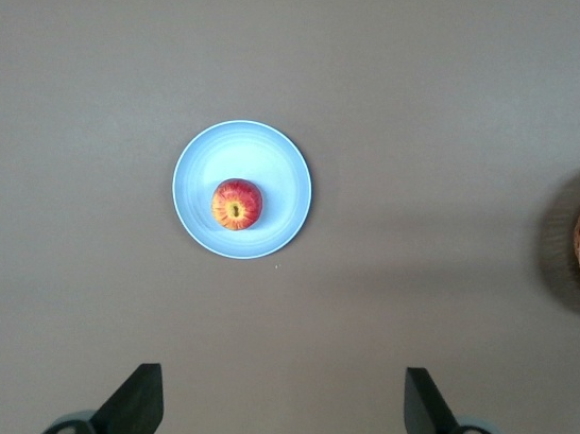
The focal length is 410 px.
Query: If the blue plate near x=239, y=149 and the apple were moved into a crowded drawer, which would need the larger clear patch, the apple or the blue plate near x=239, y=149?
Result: the blue plate
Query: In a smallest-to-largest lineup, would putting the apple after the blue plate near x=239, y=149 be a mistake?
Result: yes
